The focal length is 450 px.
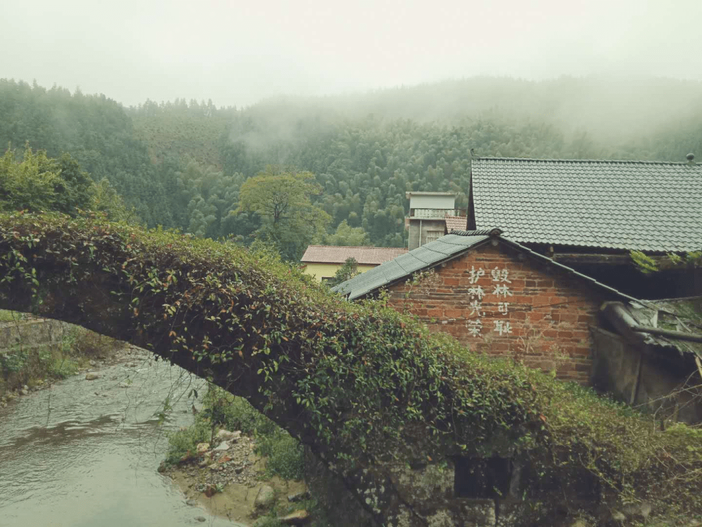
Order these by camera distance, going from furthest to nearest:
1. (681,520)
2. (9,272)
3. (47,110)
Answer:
(47,110) → (681,520) → (9,272)

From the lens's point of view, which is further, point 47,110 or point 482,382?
point 47,110

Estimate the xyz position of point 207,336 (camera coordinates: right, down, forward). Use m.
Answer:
(-1.36, 0.69, 4.23)

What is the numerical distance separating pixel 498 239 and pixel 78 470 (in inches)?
328

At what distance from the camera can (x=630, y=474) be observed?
15.2ft

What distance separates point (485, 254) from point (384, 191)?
5802 centimetres

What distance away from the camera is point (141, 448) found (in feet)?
29.9

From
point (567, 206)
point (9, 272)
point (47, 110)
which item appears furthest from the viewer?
point (47, 110)

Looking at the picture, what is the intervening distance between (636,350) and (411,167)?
62655 millimetres

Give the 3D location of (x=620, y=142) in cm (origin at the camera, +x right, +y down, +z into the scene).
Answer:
(4379, -1970, 7250)

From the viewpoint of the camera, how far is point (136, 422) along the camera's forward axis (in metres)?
10.3

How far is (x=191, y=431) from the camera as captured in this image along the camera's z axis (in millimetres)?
9242

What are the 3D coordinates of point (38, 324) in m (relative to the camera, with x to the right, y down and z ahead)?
(-9.40, 1.85, 13.43)

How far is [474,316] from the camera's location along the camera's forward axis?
6949 mm

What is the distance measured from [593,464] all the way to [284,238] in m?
32.6

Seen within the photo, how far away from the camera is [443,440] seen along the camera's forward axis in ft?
15.2

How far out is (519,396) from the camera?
4.68 metres

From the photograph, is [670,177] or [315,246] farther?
[315,246]

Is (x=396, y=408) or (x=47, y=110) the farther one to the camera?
(x=47, y=110)

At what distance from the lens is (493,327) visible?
6945 mm

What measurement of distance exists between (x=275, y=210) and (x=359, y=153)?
1582 inches

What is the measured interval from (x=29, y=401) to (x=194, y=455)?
573 cm

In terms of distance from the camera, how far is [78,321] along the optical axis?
4.04m
